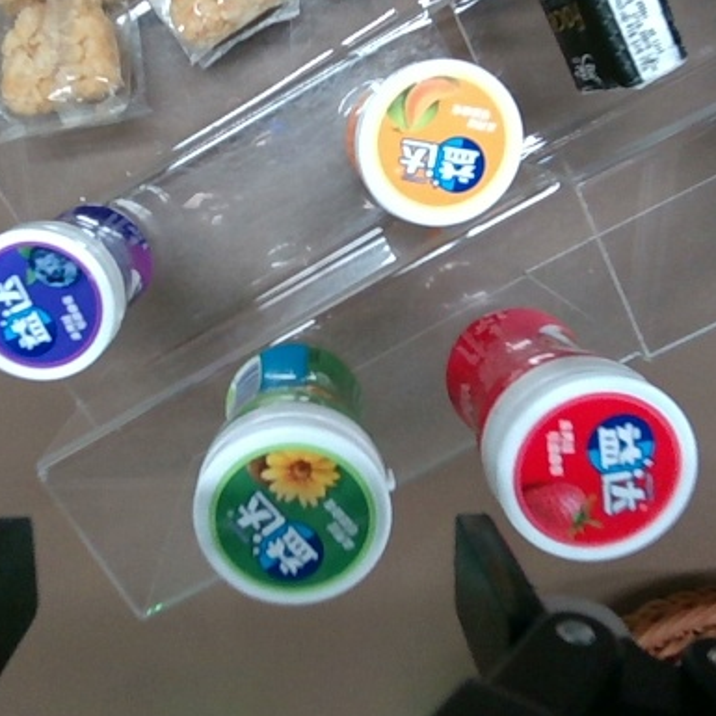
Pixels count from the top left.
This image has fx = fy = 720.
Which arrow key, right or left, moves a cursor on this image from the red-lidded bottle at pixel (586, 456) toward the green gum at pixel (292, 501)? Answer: left
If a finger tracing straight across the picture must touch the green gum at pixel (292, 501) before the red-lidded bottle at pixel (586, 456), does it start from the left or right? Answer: left
